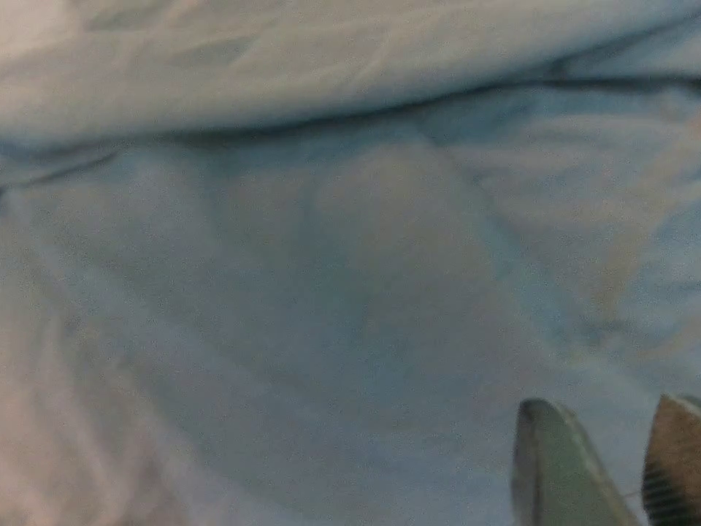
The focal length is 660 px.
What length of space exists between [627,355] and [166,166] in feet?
0.75

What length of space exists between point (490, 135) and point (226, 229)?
13.2 centimetres

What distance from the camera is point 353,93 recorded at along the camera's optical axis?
1.051 ft

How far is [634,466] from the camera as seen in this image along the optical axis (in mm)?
277

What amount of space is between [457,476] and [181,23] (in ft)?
0.82

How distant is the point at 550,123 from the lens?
12.33 inches

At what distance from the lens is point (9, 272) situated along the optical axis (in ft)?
1.02

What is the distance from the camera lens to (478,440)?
11.21 inches

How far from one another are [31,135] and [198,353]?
0.13m

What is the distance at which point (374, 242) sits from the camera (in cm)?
30.4

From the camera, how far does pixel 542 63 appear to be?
318 millimetres

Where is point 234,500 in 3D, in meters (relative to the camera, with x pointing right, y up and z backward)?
(-0.050, -0.102, -0.285)

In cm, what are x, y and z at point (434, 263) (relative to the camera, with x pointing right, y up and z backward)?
(3.8, 0.0, -30.1)

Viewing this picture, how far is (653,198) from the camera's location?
0.991ft

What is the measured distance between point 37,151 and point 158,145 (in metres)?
0.06

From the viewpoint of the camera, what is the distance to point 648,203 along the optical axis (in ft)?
0.99

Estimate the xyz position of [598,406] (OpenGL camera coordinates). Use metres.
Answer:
(0.108, -0.062, -0.284)

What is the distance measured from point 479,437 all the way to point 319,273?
10.1 centimetres
